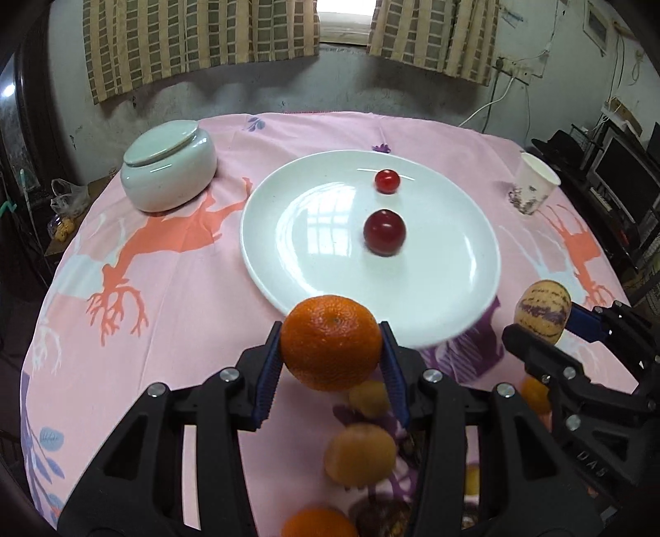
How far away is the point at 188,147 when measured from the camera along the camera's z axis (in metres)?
0.24

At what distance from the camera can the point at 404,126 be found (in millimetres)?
424

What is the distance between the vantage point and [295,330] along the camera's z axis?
3.88 inches

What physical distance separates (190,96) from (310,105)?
47.6 cm

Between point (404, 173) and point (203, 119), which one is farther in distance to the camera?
point (203, 119)

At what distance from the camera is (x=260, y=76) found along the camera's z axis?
27.67 inches

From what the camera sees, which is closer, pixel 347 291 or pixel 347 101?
pixel 347 291

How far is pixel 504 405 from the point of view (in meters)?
0.06

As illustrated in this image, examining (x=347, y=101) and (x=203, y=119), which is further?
(x=347, y=101)

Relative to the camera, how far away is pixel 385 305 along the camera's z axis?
8.14 inches

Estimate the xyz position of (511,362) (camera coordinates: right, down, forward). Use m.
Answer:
(0.166, 0.092, 0.175)

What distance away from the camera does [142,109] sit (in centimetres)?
67.9

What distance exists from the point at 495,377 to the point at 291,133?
42.5cm

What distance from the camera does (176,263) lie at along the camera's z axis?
0.22m

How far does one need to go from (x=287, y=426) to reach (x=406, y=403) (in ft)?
0.38

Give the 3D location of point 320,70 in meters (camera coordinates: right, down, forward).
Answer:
(-0.033, -0.675, 0.713)

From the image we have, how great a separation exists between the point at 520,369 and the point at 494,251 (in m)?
0.12

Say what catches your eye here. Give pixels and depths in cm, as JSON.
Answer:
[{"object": "small red cherry tomato", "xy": [386, 181], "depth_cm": 28.3}, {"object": "dark red plum", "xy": [384, 232], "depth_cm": 21.8}, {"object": "white plate", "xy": [313, 269], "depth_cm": 22.4}, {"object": "paper cup", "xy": [533, 190], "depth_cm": 25.8}, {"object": "pale green lidded jar", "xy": [169, 169], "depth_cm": 23.1}]
